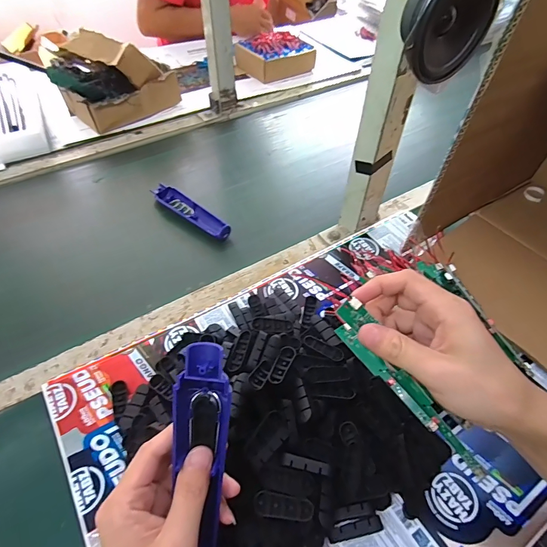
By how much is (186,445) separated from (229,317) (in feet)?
0.715

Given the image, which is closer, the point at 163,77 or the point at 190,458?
the point at 190,458

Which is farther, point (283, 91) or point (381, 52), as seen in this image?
point (283, 91)

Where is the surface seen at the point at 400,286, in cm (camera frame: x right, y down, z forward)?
(9.6, 1.0, 27.6)

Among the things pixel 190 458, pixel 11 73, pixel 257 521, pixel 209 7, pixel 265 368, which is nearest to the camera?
pixel 190 458

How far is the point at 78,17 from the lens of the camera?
2.011 m

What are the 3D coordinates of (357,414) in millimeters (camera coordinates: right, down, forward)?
(85, 142, 371)

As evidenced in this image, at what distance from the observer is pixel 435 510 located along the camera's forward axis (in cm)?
33.8

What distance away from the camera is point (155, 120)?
79.9cm

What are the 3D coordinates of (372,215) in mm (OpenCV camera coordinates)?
(153, -90, 566)

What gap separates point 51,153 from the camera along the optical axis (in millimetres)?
720

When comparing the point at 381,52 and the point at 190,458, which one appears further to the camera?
the point at 381,52

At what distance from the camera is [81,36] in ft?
2.442

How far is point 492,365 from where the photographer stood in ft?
0.800

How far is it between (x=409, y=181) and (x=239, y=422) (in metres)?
0.618

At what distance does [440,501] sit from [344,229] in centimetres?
37.8

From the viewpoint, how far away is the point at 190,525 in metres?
0.239

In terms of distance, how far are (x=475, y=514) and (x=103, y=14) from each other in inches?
103.37

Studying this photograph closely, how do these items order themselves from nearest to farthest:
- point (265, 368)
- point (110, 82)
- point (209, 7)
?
point (265, 368) < point (209, 7) < point (110, 82)

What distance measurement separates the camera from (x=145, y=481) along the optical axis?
25.2cm

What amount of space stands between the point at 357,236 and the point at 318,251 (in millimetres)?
68

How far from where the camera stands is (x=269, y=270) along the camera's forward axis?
53.8cm

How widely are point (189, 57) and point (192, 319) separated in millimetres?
877
